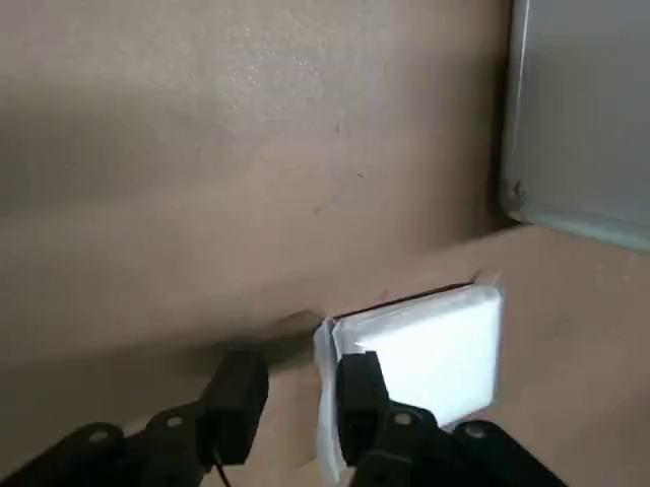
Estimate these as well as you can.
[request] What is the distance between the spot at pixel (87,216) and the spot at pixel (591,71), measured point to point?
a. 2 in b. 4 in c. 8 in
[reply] c
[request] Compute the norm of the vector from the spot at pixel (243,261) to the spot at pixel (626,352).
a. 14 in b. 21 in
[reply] a
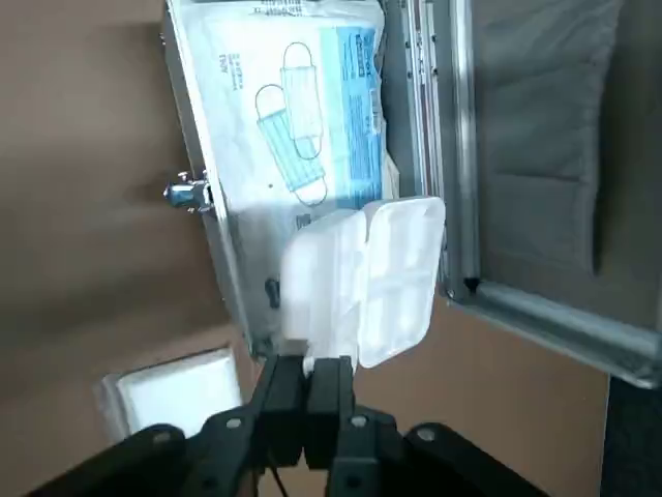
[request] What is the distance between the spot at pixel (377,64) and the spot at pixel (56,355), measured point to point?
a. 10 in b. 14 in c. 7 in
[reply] b
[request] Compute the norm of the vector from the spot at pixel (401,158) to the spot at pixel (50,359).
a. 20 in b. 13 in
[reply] b
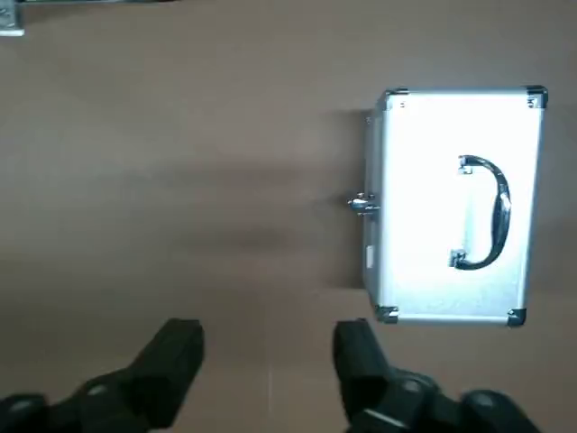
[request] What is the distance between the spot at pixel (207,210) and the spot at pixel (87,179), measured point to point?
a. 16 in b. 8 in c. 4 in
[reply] b
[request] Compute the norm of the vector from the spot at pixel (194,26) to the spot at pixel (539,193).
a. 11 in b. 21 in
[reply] b
